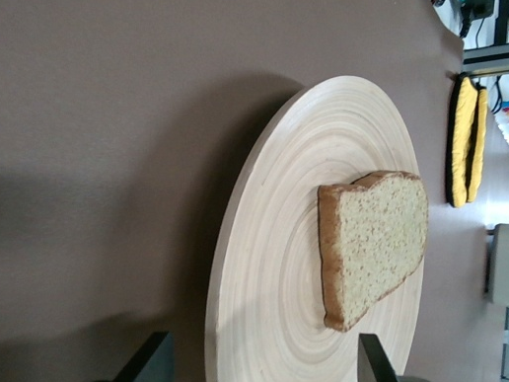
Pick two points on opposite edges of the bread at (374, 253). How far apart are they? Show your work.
True size: about 11.1 cm
Endpoints: (371, 174), (377, 300)
Apparent size = sqrt((377 - 371)^2 + (300 - 174)^2) = 126 px
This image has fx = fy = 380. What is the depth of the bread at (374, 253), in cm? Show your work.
Depth = focal length * true size / apparent size = 380 * 11.1 / 126 = 33.5 cm
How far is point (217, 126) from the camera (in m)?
0.224
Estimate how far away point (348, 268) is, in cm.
30.2
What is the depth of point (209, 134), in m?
0.219
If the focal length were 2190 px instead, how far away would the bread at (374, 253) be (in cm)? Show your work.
Depth = focal length * true size / apparent size = 2190 * 11.1 / 126 = 192.9 cm
